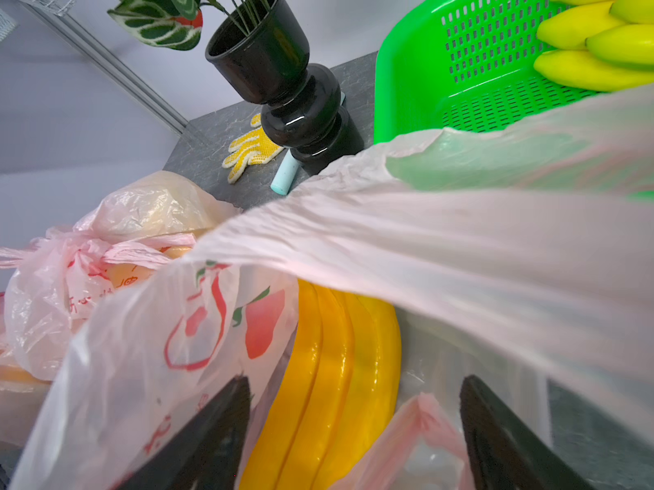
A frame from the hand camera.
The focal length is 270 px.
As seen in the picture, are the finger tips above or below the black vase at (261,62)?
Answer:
below
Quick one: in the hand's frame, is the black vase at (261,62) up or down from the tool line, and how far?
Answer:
up by 11.0 cm
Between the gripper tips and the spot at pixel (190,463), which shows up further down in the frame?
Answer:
the spot at pixel (190,463)
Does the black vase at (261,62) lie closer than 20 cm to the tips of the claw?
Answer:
no
